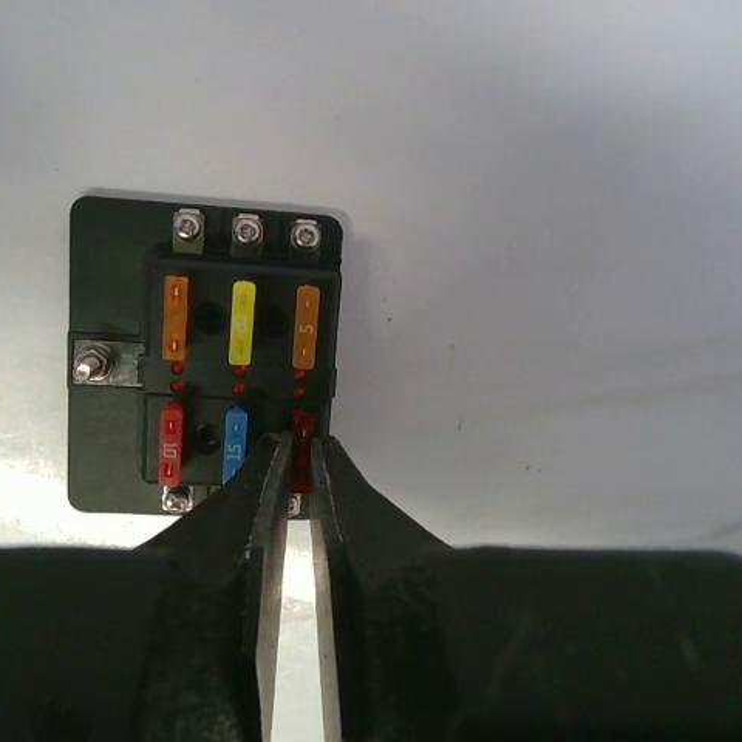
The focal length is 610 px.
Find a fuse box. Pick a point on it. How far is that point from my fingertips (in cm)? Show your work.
Where the fingertips would meet: pixel (287, 448), depth ≈ 14.9 cm
Fuse box: pixel (204, 305), depth ≈ 14.2 cm
Ahead = object depth - fingertip depth = 14.2 - 14.9 = -0.7 cm
Right of the fingertips ≈ -1.9 cm
Down from the fingertips ≈ -3.4 cm
Distance = sqrt(ahead^2 + right^2 + down^2) = sqrt((-0.7)^2 + (-1.9)^2 + (-3.4)^2) = 4.0 cm
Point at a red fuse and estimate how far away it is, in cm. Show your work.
Position in the image: (170, 425)
Opposite edges: (169, 486), (172, 401)
Size in pixels = sqrt((172 - 169)^2 + (486 - 401)^2) = 85 px
Actual size ≈ 2.1 cm
Depth = focal length * actual size / size in pixels = 610 * 2.1 / 85 = 15.1 cm
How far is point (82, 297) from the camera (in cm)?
15.3
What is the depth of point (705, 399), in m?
0.180
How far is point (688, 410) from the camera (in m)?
0.181
